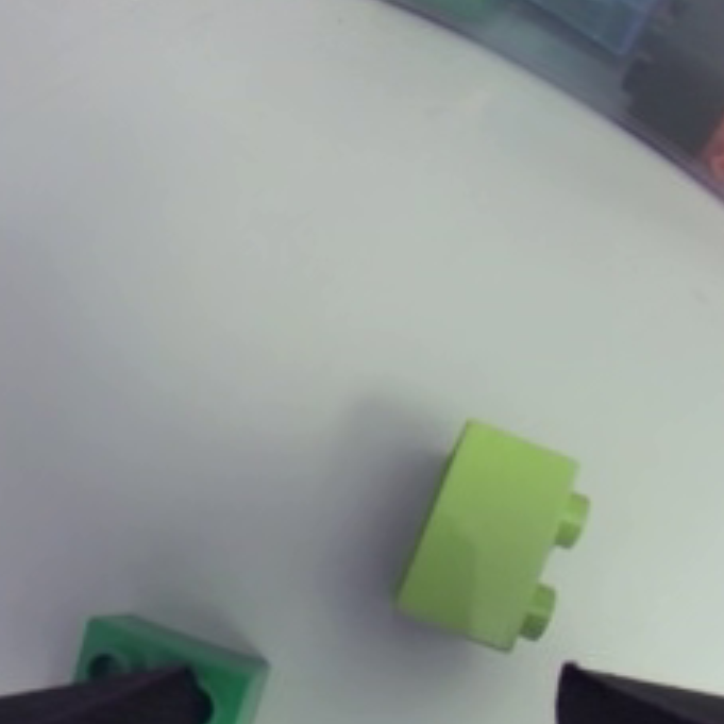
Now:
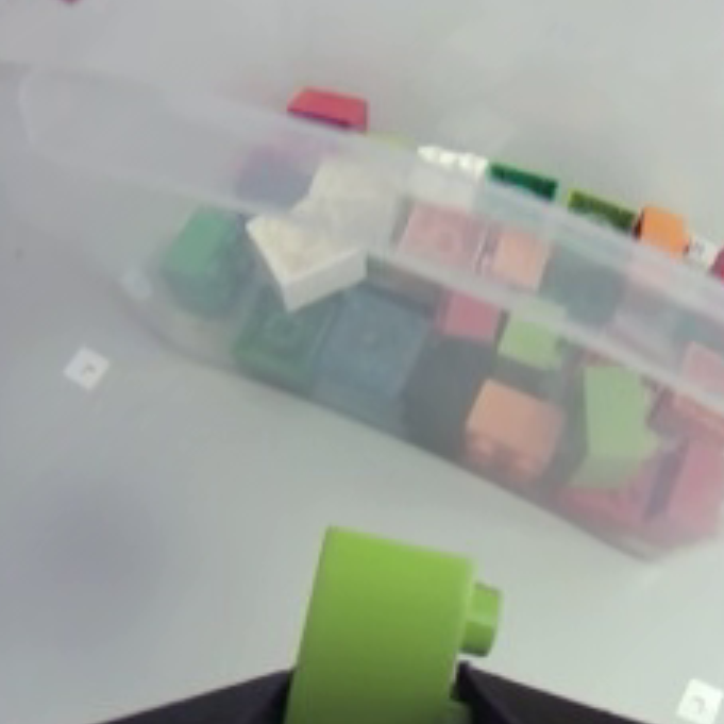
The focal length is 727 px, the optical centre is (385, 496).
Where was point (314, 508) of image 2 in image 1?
[460, 187]
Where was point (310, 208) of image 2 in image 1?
out of view
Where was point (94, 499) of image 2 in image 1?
[104, 135]
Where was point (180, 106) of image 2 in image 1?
out of view
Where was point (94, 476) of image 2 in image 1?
[112, 105]
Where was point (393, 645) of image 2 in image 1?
moved
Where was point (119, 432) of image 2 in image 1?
[167, 52]
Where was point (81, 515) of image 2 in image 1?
[78, 155]
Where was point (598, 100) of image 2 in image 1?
out of view
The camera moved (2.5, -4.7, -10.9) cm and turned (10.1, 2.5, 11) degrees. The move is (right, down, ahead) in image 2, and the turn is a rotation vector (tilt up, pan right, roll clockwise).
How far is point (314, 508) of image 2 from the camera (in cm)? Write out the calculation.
Same point in image 1: (460, 187)
Lens distortion: too large to triangulate
Estimated depth ≈ 27.0 cm
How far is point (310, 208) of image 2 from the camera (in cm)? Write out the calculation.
Same point in image 1: out of view, so can't triangulate
Estimated depth ≈ 11.1 cm
